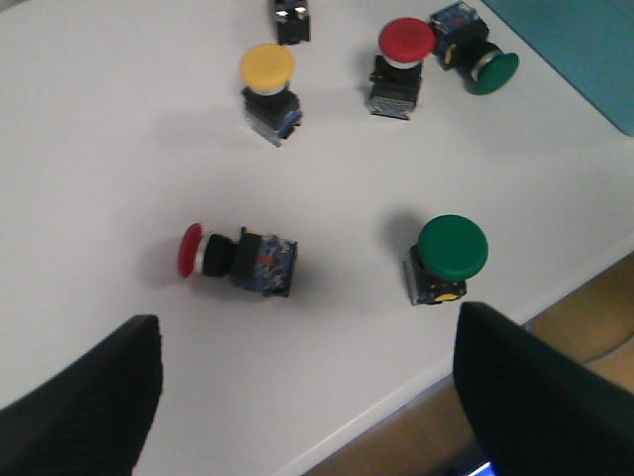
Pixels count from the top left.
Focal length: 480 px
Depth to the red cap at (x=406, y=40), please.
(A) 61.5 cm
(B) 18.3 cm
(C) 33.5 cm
(C)
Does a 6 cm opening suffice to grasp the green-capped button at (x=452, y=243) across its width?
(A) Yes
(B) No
(A)
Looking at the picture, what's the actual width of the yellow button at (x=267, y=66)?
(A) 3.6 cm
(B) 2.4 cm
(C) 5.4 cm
(A)
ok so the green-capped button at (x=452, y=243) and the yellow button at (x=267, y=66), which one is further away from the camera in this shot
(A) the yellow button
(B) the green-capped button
(A)
